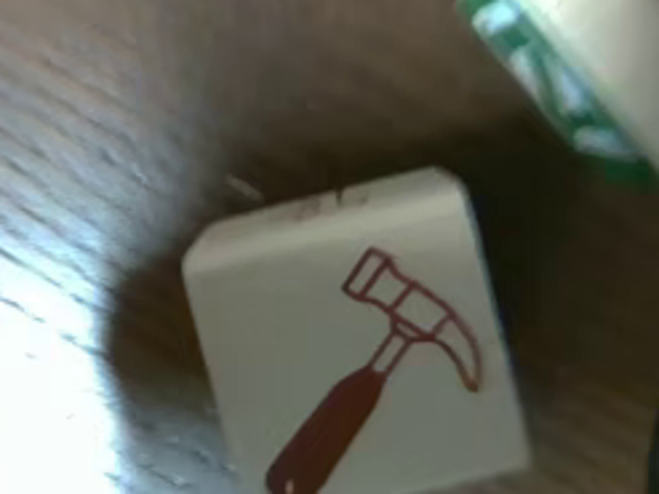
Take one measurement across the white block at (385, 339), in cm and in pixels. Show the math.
Physical span ≈ 3.0 cm
Opposite edges: (215, 382), (495, 313)
Apparent span = √((495 - 215)² + (382 - 313)²) = 288 px
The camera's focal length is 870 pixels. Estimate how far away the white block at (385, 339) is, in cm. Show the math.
Depth = focal length · physical span / apparent span = 870 · 3.0 / 288 = 9.1 cm
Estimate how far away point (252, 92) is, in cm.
11.8
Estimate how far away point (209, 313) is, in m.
0.090
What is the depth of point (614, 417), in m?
0.118
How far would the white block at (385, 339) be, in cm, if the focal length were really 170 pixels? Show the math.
Depth = focal length · physical span / apparent span = 170 · 3.0 / 288 = 1.8 cm
